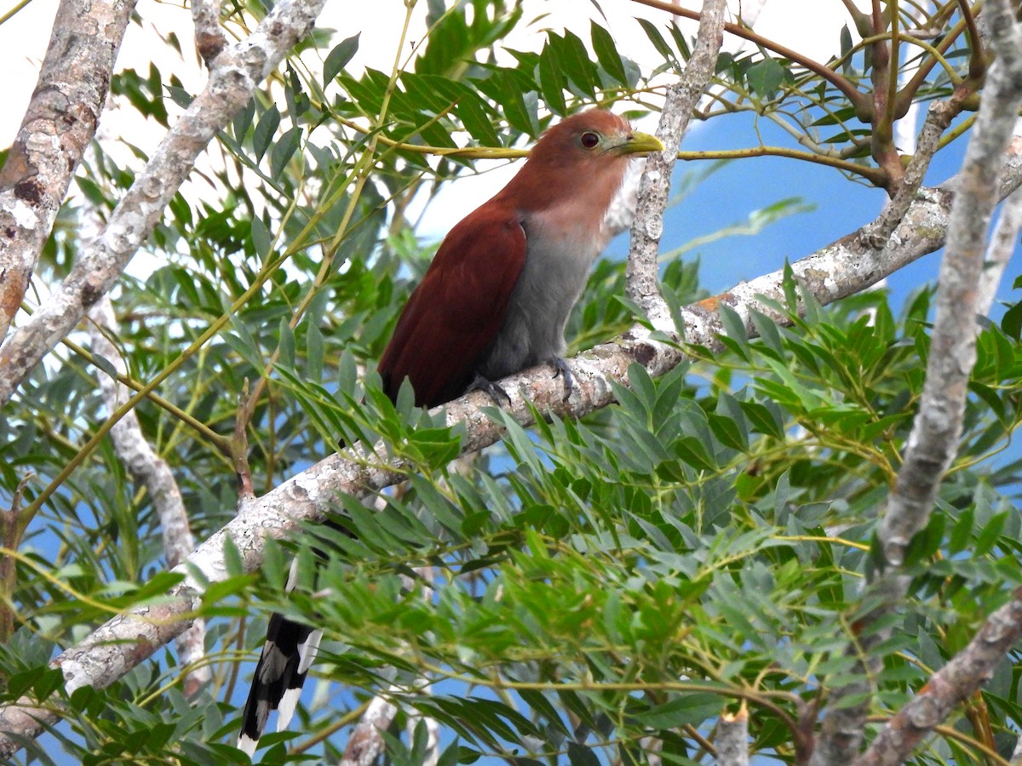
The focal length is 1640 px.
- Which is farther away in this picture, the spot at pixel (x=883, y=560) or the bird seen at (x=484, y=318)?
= bird seen at (x=484, y=318)
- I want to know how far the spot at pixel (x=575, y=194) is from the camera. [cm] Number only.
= 98.1
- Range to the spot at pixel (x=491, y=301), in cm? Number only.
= 92.2
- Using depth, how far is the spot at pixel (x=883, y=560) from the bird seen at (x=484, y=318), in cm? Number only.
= 43.5
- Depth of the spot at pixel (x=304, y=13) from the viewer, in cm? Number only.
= 70.0
